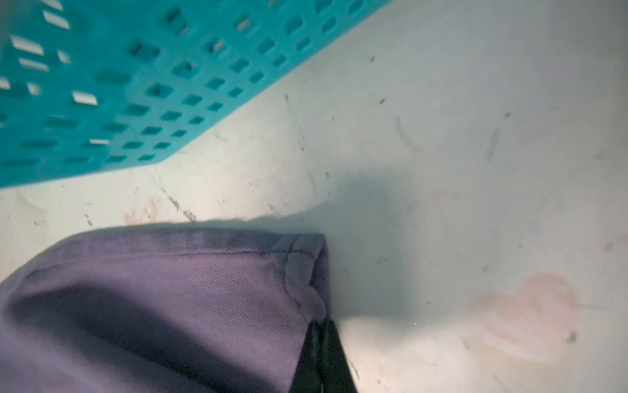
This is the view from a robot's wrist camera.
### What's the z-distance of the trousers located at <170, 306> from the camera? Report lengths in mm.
121 mm

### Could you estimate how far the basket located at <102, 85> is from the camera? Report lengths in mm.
54 mm

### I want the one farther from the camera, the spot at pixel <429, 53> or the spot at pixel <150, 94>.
the spot at pixel <429, 53>

